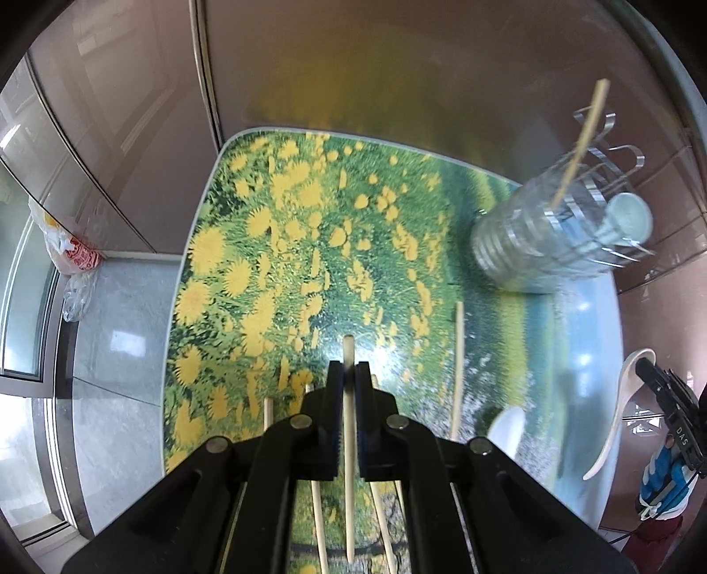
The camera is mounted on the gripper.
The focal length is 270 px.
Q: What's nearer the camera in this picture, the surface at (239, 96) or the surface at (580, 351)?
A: The surface at (239, 96).
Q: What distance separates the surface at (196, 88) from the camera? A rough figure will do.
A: The camera is 17 cm from the surface at (196, 88).
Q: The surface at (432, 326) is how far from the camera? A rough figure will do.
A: That's 21 cm.
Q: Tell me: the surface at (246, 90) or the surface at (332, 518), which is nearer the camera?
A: The nearer one is the surface at (332, 518).
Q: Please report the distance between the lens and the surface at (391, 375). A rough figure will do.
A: 19 cm, roughly.
